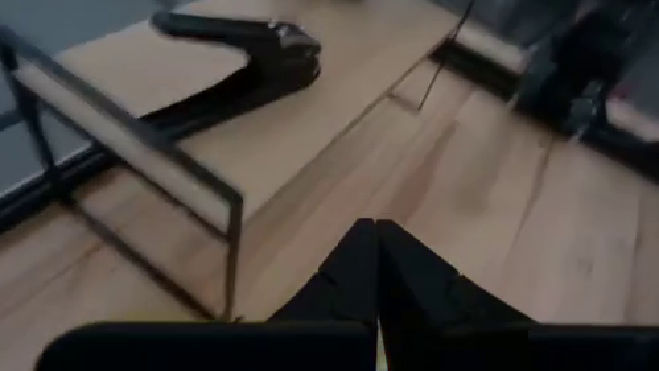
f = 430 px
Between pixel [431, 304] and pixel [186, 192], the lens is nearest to pixel [431, 304].
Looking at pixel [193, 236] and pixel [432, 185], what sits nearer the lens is pixel [193, 236].
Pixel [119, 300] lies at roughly 34.9 cm from the camera.
